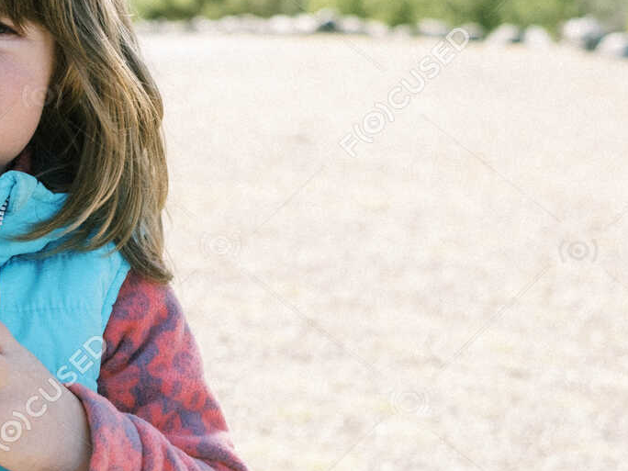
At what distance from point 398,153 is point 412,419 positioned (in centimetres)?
576

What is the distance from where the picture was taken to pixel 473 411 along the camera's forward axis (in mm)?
4496

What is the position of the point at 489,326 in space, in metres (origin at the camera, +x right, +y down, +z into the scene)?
(0.81, 0.43, 5.61)

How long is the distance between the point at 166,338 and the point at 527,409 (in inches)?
126

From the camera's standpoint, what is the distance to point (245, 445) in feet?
13.2

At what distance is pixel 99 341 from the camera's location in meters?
1.53

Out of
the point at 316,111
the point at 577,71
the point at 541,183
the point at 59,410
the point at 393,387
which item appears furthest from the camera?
the point at 577,71

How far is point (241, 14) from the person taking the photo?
27694 millimetres

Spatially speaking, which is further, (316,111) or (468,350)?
(316,111)

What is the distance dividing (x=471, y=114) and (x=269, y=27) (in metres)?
11.8

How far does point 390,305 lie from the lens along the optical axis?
19.1 ft

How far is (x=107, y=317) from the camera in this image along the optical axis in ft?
5.16

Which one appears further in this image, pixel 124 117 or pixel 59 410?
pixel 124 117

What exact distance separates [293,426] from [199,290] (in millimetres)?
1639

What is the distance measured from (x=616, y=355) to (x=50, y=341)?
4.20 meters

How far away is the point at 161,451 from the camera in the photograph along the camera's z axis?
4.59 ft

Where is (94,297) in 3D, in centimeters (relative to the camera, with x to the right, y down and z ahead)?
(-30, 8, 154)

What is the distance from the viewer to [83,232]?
1.58m

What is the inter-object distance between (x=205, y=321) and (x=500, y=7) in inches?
724

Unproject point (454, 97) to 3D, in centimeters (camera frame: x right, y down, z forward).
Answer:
(152, -152, 1316)

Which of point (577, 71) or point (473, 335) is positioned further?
point (577, 71)

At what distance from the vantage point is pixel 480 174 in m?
9.25

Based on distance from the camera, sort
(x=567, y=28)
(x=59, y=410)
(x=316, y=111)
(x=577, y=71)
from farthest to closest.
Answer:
(x=567, y=28), (x=577, y=71), (x=316, y=111), (x=59, y=410)
